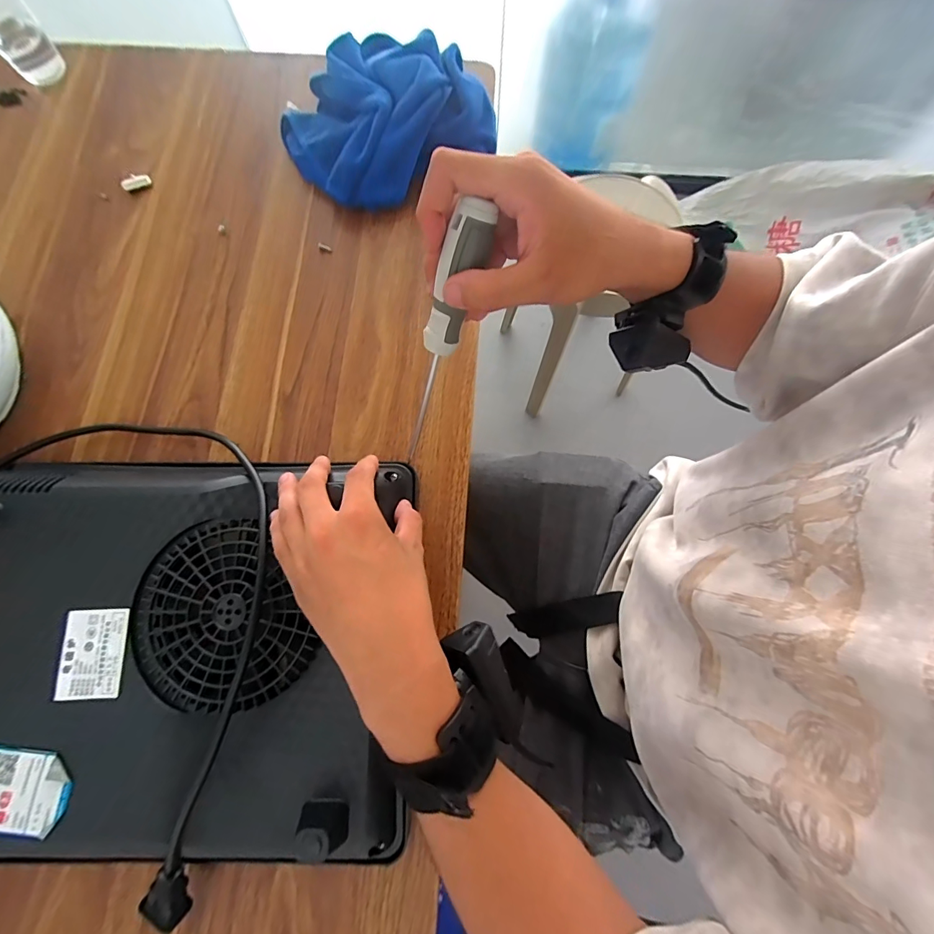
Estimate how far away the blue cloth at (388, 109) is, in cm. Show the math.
Opposite edges: (280, 120), (496, 120)
True size ≈ 21.5 cm
Size in the image = 496 - 280 = 216 px
Focal length ≈ 430 px
Distance = focal length * true size / size in the image = 430 * 21.5 / 216 = 42.8 cm
